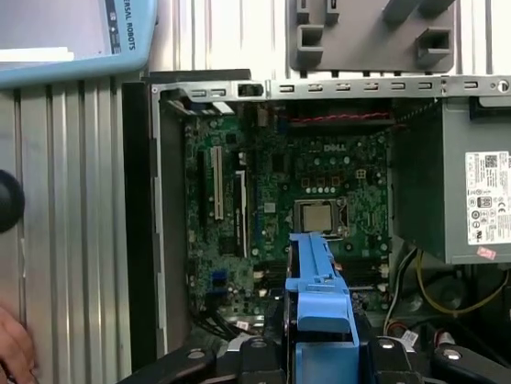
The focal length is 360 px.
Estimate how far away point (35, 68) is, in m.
0.417
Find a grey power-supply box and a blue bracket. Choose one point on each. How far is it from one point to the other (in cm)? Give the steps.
Grey power-supply box: at (469, 181), depth ≈ 30.2 cm
Blue bracket: at (316, 297), depth ≈ 13.1 cm
Difference in the image plane ≈ 14.4 cm
Depth difference = 30.2 − 13.1 = 17.1 cm
Straight-line distance = √(difference in the image plane² + depth difference²) = √(14.4² + 17.1²) = 22.4 cm
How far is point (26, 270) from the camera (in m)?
0.449
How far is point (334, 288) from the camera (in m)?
0.145
